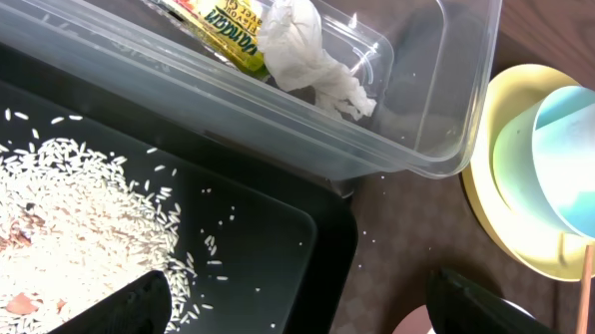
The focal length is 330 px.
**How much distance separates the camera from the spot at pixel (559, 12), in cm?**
34.6 cm.

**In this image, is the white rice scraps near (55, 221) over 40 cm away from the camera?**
No.

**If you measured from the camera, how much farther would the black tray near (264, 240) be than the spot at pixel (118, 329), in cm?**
13.5 cm.

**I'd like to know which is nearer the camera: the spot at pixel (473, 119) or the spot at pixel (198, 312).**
The spot at pixel (473, 119).

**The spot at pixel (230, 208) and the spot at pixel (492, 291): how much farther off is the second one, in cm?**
5.0 cm.

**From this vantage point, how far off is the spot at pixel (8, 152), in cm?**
17.5 cm.

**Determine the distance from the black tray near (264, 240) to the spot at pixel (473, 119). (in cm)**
13.6 cm.

